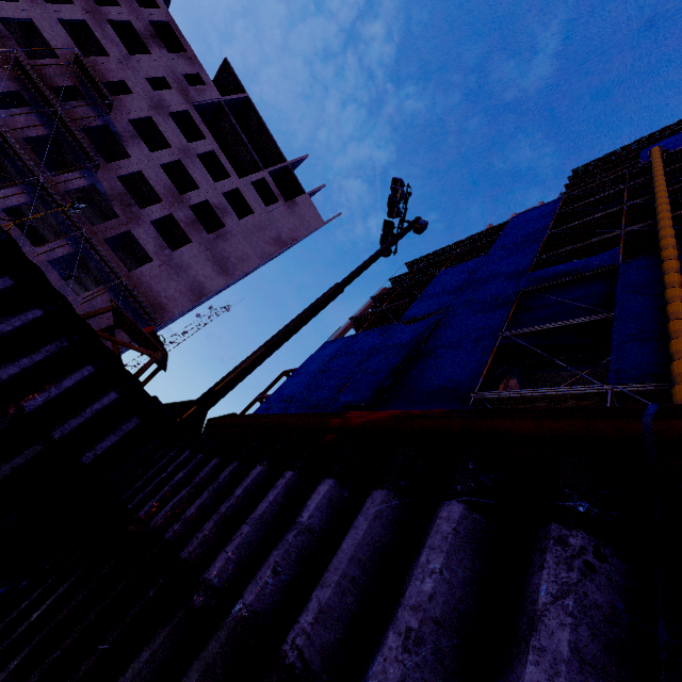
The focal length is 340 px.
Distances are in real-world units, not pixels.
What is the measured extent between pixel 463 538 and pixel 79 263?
3565cm

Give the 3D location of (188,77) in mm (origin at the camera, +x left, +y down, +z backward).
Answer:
(16214, -27965, -36156)

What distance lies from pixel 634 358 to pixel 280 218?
35077 millimetres

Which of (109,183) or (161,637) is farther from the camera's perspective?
(109,183)

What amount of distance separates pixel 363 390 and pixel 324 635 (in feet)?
48.0

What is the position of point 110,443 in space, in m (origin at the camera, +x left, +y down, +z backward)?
(3.38, 1.51, -4.99)

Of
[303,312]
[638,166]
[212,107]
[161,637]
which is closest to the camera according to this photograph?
[161,637]

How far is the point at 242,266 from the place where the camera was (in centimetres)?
3384

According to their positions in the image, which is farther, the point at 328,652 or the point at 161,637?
the point at 161,637

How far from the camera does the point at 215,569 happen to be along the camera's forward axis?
2.29 meters

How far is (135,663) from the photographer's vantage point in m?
1.97

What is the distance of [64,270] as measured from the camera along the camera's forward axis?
28.7 meters

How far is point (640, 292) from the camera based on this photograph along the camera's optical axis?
1206cm

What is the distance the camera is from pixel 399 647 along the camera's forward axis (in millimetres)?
1320

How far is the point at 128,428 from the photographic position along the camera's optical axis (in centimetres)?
517

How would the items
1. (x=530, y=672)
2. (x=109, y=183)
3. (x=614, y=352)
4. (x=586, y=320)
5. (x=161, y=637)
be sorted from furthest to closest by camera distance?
(x=109, y=183)
(x=586, y=320)
(x=614, y=352)
(x=161, y=637)
(x=530, y=672)

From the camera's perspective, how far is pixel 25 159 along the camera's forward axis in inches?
888

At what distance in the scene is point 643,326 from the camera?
1066cm

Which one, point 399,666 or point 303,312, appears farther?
point 303,312

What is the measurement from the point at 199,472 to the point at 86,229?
29.5 m

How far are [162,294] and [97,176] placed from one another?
10.1m

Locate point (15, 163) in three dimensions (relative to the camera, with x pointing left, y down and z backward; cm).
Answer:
(2246, -1224, -2353)

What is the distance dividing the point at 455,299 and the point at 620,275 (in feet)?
27.5
